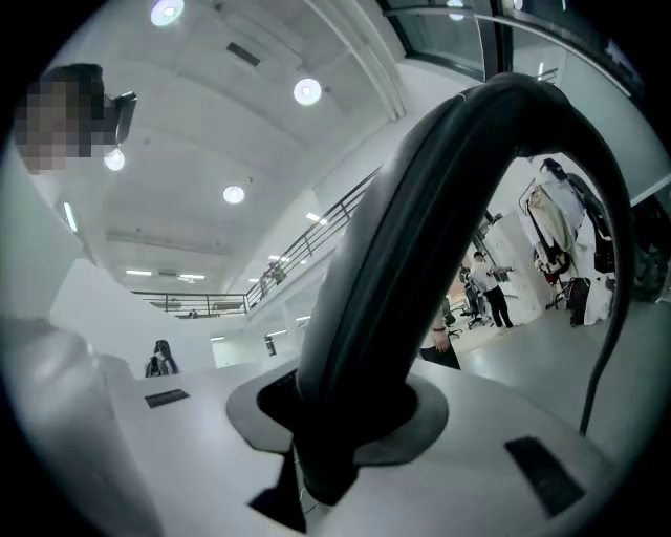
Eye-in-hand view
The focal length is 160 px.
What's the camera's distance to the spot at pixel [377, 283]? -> 60 mm
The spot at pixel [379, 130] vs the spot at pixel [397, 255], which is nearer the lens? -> the spot at pixel [397, 255]
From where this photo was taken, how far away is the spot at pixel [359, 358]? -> 61 mm
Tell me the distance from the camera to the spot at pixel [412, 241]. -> 57 mm
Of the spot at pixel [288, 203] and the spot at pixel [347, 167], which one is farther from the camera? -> the spot at pixel [288, 203]
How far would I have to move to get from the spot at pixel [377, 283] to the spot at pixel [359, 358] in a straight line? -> 32 mm
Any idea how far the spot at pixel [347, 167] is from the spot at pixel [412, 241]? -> 4301 mm
